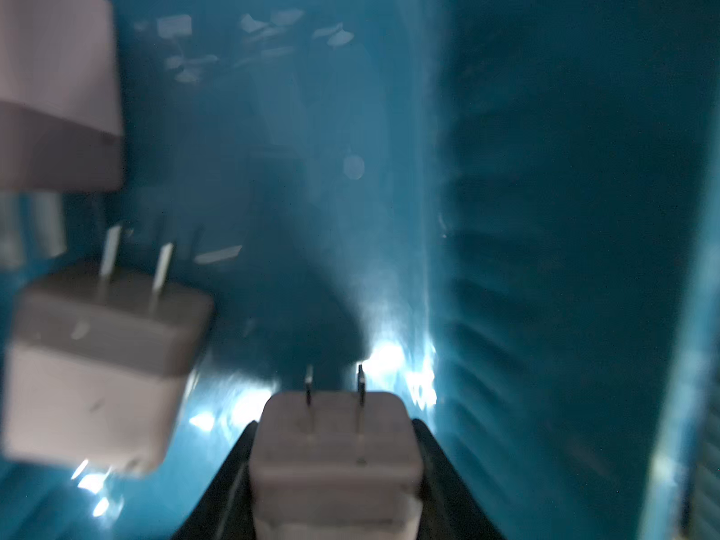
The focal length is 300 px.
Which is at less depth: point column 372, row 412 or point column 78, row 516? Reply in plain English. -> Of point column 372, row 412 and point column 78, row 516, the lower depth value goes to point column 372, row 412.
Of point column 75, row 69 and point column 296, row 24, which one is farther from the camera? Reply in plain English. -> Between point column 296, row 24 and point column 75, row 69, the one lying at greater depth is point column 296, row 24.
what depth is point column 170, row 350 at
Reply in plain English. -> The camera sees point column 170, row 350 at a depth of 0.075 m.
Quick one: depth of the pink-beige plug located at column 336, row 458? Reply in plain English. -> The estimated depth of the pink-beige plug located at column 336, row 458 from the camera is 0.070 m.
